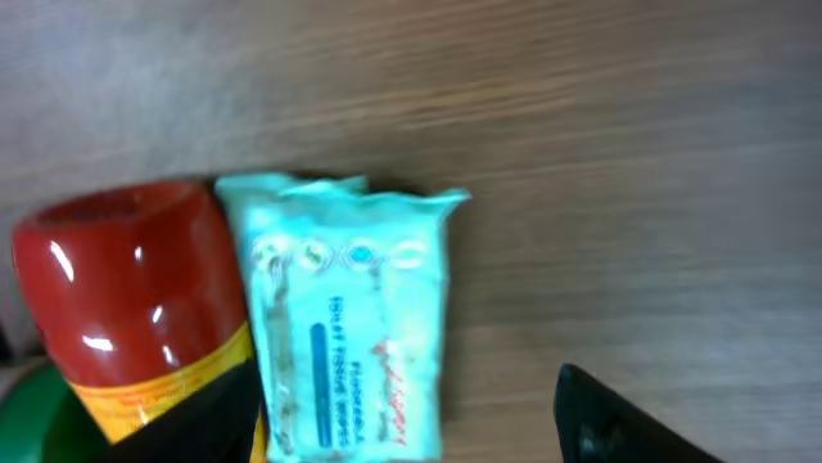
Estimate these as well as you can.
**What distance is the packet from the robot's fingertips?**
About 5.4 centimetres.

